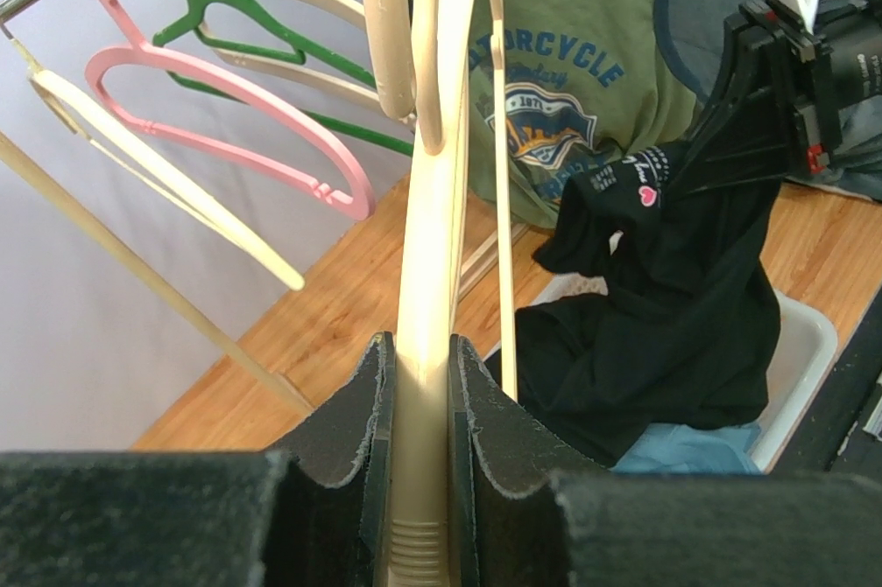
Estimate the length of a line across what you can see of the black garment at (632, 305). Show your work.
Actual size ≈ 21.5 cm
Opposite edges: (536, 305), (777, 305)
Size in the image = 777 − 536 = 241 px
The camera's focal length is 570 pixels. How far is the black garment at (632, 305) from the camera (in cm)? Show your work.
Distance from the camera = focal length × actual size / size in the image = 570 × 21.5 / 241 = 50.9 cm
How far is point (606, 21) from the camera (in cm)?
60.4
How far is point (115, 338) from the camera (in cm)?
78.0
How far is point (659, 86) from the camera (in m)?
0.656
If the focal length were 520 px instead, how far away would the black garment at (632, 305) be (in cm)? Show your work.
Distance from the camera = focal length × actual size / size in the image = 520 × 21.5 / 241 = 46.4 cm
